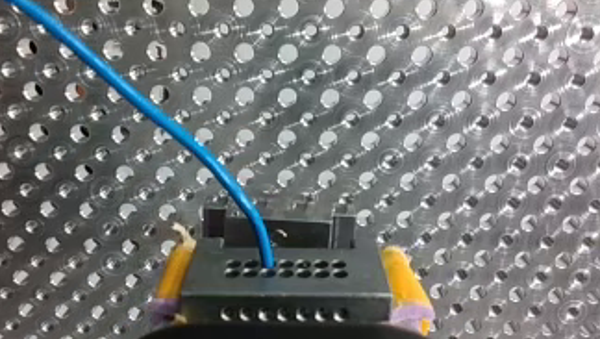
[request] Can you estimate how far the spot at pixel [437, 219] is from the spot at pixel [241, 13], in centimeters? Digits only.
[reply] 13.8
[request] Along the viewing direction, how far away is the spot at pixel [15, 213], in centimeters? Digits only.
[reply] 28.1
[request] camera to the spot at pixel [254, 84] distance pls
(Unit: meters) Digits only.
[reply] 0.260
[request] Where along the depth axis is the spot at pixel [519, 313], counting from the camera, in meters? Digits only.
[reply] 0.300
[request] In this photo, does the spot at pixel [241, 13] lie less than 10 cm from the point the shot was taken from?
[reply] Nope
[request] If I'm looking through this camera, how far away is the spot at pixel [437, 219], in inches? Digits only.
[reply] 11.1
